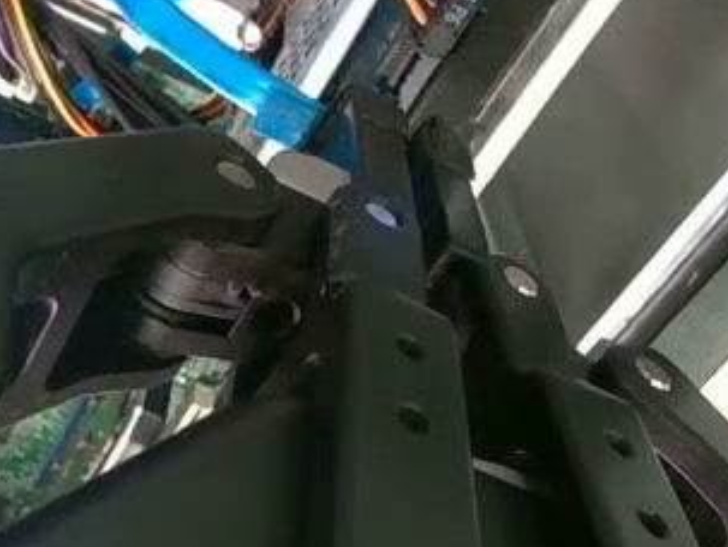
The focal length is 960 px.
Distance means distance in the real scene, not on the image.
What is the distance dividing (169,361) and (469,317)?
0.039 m

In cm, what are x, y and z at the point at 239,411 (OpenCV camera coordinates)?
(-1.1, 1.2, 8.7)

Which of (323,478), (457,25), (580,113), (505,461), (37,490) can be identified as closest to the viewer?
(323,478)

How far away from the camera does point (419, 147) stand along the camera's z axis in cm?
15.7

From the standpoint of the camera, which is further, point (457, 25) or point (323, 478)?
point (457, 25)

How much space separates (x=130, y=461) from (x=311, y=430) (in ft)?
0.057

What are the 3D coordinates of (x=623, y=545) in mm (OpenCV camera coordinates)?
(22, 23, 84)

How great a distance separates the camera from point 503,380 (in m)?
0.113

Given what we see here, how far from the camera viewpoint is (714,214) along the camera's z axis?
195 mm

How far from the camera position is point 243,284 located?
11.5 cm

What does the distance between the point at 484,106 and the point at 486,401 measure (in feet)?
0.305

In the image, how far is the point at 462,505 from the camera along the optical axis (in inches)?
3.09

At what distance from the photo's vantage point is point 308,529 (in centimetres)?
7.5

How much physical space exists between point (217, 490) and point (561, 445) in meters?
0.036

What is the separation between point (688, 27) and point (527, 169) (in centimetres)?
7.9

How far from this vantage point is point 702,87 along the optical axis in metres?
0.242

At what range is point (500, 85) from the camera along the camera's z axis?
19.1cm

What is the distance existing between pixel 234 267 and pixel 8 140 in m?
0.232

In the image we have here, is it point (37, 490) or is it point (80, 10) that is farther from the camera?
point (37, 490)

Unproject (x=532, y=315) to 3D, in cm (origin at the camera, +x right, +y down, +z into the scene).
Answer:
(2.2, 0.5, 12.4)

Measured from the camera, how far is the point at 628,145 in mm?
268

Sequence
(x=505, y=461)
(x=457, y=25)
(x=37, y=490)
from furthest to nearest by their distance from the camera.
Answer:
(x=37, y=490) → (x=457, y=25) → (x=505, y=461)

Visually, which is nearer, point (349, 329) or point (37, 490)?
point (349, 329)
